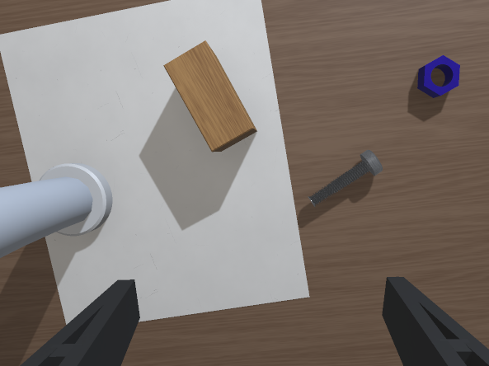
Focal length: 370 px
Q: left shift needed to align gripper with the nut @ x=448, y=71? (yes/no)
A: No.
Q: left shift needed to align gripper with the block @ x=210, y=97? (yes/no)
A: Yes.
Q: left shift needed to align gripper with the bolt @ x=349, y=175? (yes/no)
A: No.
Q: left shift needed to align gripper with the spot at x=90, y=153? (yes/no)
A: Yes.
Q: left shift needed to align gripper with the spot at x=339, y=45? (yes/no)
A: No.
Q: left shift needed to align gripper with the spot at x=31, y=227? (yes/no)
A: Yes.
